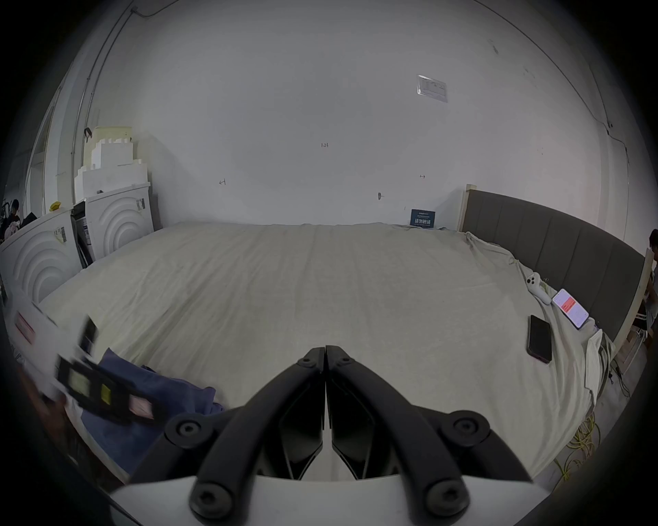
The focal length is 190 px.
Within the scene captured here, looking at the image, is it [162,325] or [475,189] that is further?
[475,189]

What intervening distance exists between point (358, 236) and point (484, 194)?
0.805 m

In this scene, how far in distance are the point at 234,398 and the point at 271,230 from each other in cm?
81.1

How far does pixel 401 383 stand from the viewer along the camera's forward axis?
0.778 ft

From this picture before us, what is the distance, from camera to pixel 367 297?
42.9 centimetres

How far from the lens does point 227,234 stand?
83.7cm

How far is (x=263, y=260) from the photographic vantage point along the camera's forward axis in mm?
582

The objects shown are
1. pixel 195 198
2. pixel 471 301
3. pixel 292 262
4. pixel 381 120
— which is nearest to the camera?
pixel 471 301

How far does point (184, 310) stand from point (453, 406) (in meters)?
0.522

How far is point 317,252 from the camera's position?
2.175 ft

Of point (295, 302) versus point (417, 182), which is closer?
point (295, 302)

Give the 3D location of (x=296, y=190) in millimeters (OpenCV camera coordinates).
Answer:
(-190, -429, 1085)

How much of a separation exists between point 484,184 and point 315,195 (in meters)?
1.218

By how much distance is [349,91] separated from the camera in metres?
0.839

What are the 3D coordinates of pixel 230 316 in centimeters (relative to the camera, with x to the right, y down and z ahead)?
(-19.6, 10.4, 34.6)

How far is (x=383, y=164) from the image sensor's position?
102.5 centimetres

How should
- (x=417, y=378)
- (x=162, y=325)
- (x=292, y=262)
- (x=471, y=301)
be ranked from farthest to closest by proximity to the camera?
1. (x=292, y=262)
2. (x=471, y=301)
3. (x=162, y=325)
4. (x=417, y=378)

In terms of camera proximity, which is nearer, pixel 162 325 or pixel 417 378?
pixel 417 378

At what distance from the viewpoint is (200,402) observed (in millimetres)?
156

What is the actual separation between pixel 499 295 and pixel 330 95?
4.080 feet

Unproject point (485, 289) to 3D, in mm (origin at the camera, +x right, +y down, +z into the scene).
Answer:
(459, 75, 450)

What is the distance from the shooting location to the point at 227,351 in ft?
0.887

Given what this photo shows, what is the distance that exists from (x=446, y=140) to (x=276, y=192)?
1.137 m
